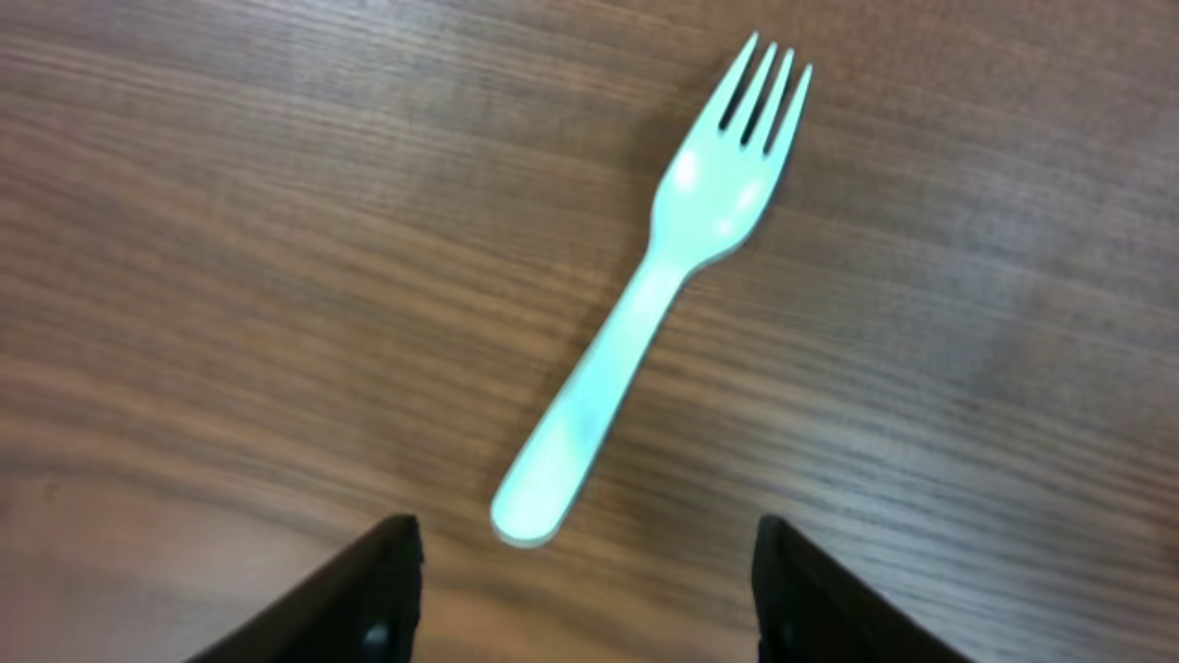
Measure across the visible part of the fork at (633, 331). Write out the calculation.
True span ~ 15.8 cm
Opposite edges: (513, 543), (793, 54)
Span in pixels = sqrt((793 - 513)**2 + (543 - 54)**2) = 563 px
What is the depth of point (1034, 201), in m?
0.154
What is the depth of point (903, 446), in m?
0.183
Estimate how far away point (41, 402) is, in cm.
17.7
